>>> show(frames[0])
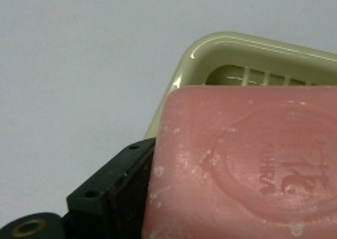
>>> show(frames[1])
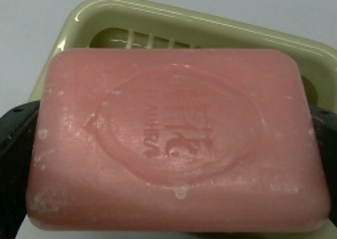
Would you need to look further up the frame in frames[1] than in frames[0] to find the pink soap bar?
yes
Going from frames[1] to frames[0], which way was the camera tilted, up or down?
up
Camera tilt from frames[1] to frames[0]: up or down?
up
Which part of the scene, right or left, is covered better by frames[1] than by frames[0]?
right
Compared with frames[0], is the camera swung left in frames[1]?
no
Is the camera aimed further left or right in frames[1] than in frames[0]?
right
